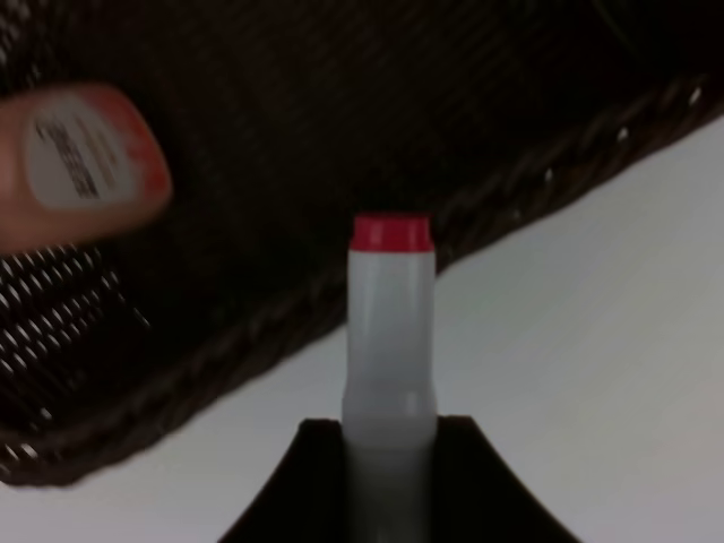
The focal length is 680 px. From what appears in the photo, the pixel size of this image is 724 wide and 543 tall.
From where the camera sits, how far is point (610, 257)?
0.275m

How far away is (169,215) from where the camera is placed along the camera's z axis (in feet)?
0.978

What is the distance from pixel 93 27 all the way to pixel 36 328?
0.128m

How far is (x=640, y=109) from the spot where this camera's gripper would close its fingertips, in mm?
128

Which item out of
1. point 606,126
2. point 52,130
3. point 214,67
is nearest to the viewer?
point 606,126

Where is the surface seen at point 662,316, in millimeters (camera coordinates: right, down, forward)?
(117, 15, 273)

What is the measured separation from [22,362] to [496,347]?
183 mm

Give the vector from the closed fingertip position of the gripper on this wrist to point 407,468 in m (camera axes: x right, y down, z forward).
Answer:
(0.003, 0.000, -0.016)

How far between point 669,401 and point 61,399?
231 mm

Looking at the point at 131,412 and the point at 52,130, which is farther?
the point at 52,130

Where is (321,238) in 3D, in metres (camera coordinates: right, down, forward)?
(-0.019, -0.016, 0.285)

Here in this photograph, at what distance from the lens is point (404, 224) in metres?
0.107

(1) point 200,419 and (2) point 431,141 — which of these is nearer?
(2) point 431,141

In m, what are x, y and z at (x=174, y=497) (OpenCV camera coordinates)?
(-0.090, 0.102, 0.322)

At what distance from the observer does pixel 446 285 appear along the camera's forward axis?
289 mm

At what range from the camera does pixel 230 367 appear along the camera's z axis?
8.14 inches

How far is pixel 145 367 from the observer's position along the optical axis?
27.1cm

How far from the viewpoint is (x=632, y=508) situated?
0.282 meters

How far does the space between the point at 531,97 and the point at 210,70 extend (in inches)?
5.14

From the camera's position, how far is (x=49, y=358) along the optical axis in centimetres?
26.1

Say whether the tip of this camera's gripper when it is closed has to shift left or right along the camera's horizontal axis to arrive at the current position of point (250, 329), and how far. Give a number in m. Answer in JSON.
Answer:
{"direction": "left", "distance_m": 0.038}

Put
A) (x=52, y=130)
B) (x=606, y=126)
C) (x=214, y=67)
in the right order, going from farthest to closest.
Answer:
(x=214, y=67) → (x=52, y=130) → (x=606, y=126)

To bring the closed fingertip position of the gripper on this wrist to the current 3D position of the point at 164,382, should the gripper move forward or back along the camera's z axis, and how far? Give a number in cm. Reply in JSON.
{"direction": "forward", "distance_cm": 8.6}

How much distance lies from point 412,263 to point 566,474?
211mm

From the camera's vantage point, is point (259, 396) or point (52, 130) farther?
point (259, 396)

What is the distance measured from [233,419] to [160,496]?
0.053m

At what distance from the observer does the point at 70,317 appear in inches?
10.95
